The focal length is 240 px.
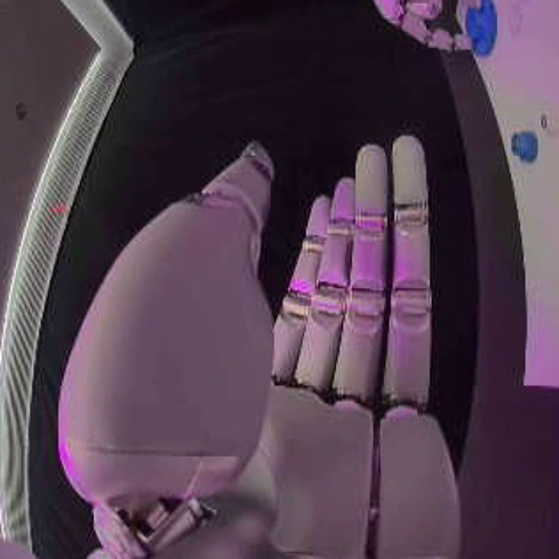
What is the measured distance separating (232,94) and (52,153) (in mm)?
1079

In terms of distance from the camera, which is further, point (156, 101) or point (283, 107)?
point (156, 101)

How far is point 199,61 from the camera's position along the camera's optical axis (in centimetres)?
92.5

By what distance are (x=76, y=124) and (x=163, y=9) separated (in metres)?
0.84

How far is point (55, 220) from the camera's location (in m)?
0.91

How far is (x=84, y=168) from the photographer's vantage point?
1020 millimetres

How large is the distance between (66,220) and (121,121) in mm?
558

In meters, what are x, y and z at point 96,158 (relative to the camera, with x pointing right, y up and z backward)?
(-1.028, 0.535, -1.012)

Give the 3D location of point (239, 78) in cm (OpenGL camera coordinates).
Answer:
(-14.6, 65.2, -81.9)

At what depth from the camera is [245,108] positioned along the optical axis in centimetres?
77.9

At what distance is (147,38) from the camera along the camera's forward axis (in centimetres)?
118.8

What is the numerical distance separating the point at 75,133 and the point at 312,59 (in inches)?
52.66

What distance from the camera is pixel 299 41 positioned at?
0.78 meters

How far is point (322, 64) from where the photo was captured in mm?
726

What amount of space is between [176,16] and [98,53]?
0.57m

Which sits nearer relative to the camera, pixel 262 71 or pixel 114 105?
pixel 262 71

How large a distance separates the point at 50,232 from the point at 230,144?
1092 mm

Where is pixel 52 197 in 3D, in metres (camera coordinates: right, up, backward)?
(-1.230, 0.330, -0.879)

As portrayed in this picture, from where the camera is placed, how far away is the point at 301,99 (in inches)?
28.44

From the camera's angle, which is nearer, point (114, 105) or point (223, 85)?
point (223, 85)

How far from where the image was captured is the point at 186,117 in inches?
33.65
